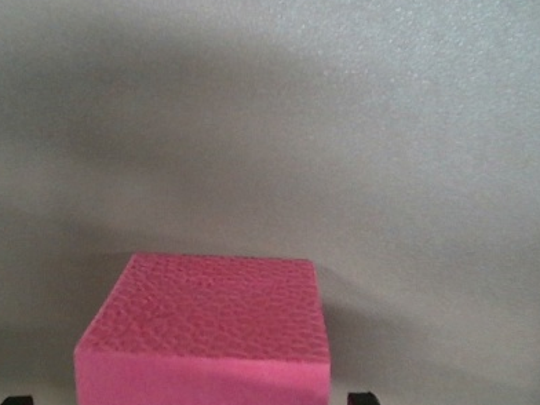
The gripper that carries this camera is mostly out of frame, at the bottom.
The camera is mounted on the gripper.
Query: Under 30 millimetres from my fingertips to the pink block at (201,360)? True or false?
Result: false
